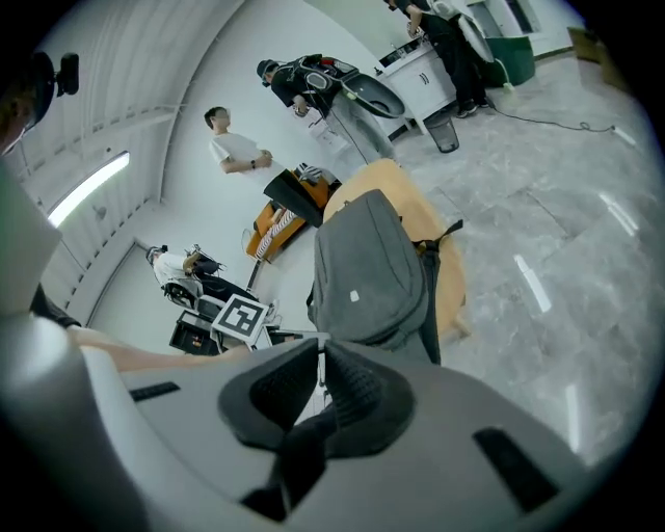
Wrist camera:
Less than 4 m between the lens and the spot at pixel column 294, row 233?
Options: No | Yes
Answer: Yes
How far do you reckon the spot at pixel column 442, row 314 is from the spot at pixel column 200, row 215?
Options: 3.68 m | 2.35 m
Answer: 3.68 m
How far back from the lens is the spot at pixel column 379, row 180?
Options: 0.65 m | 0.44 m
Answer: 0.65 m
